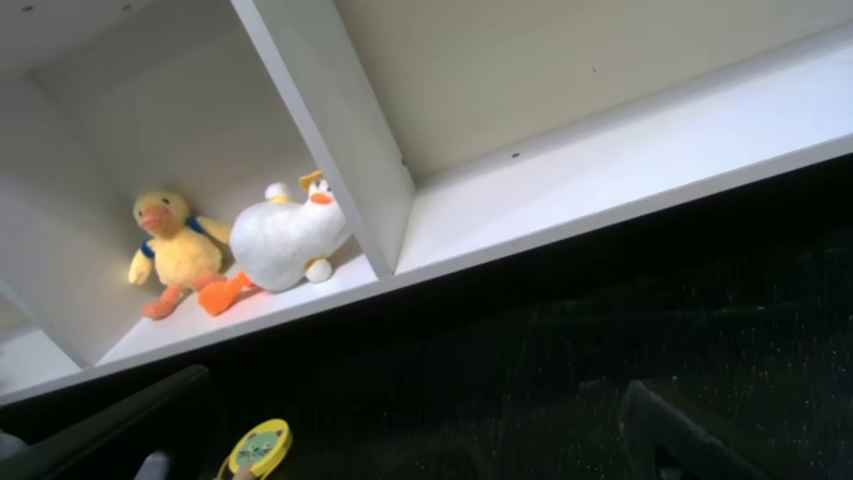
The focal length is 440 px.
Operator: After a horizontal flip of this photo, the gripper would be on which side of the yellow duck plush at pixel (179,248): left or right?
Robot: Left
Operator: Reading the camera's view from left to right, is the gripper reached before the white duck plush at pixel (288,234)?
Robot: No
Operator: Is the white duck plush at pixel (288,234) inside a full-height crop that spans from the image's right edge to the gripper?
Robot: No
